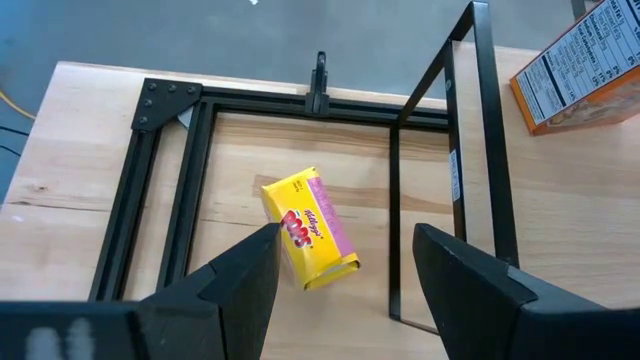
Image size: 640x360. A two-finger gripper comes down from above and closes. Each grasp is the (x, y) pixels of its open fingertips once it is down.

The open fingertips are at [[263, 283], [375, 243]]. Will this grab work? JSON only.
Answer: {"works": true}

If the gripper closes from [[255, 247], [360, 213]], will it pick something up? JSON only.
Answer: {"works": true}

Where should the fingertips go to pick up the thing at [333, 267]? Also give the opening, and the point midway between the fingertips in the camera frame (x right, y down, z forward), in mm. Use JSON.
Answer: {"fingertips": [[270, 246], [346, 216]], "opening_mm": 60, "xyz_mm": [-10, 35, 237]}

